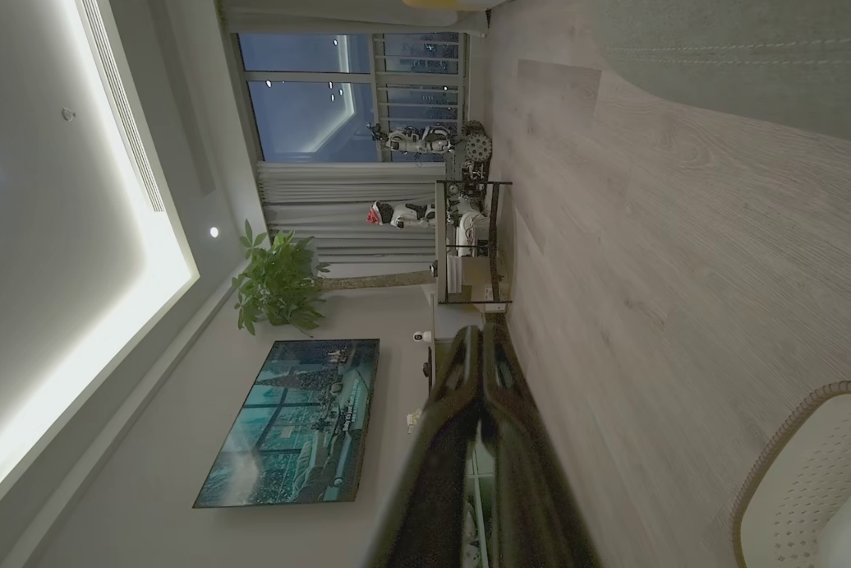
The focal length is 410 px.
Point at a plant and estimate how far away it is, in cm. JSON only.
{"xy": [279, 287], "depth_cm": 323.5}
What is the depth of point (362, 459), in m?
2.170
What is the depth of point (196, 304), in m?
3.342
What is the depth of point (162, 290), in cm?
315.8
